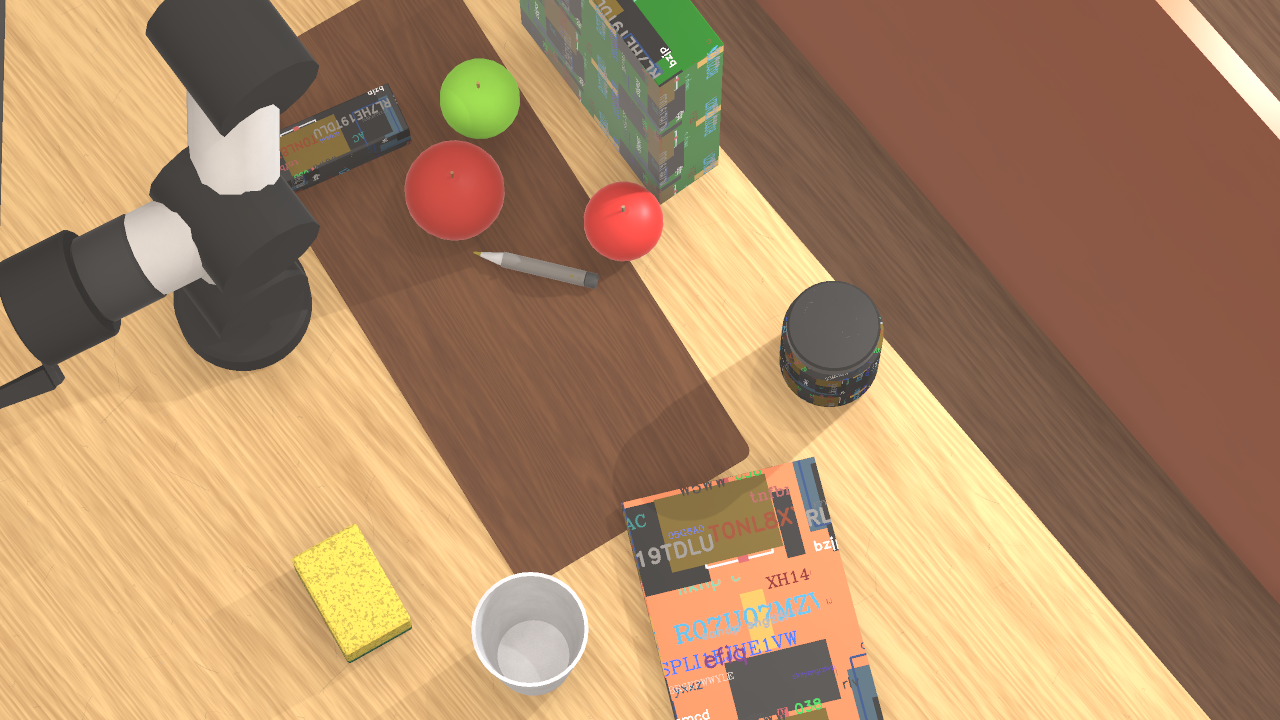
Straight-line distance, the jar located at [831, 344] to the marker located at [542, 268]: 0.26 metres.
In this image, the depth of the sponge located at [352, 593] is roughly 3.47 metres.
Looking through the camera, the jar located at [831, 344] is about 3.45 metres away.
